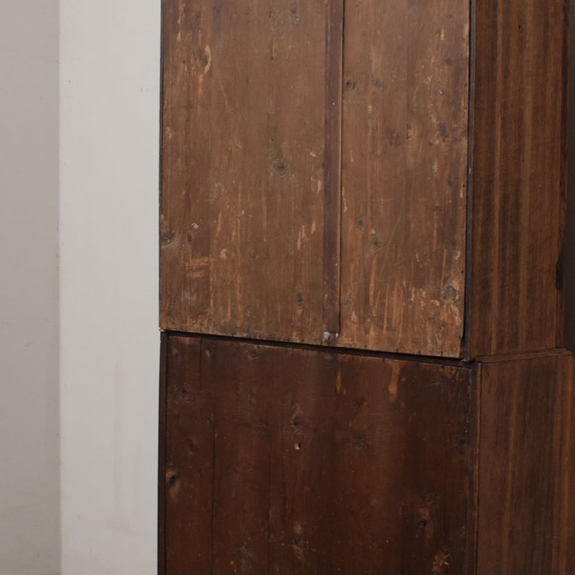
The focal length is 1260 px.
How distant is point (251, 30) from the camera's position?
271 cm

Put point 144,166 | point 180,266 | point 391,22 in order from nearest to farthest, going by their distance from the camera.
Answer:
point 391,22 < point 180,266 < point 144,166

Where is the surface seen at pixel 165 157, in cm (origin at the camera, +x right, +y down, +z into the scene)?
(-28, -30, 292)

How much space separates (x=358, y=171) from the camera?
250 cm

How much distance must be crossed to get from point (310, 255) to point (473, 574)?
0.72 metres

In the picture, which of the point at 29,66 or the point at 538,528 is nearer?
the point at 538,528

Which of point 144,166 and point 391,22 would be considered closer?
point 391,22

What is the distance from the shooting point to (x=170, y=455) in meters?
2.94

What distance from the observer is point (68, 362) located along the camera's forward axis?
418 centimetres

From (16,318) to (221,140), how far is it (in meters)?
1.57

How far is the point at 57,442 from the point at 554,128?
2292mm

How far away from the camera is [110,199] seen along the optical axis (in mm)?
4018

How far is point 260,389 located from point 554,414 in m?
0.64

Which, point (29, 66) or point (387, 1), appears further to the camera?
point (29, 66)

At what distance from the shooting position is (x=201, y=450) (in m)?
2.87

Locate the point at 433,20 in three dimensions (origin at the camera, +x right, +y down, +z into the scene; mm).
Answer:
(273, -497, 2369)

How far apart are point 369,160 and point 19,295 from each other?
1948 millimetres

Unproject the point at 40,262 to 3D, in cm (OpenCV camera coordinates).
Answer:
(-80, -8, 416)

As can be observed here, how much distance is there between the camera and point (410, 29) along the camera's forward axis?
241 centimetres

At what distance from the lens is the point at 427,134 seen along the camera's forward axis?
2377 millimetres

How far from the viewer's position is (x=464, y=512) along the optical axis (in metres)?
2.33

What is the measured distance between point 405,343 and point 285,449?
410mm

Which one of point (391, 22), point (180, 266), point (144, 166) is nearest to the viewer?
point (391, 22)
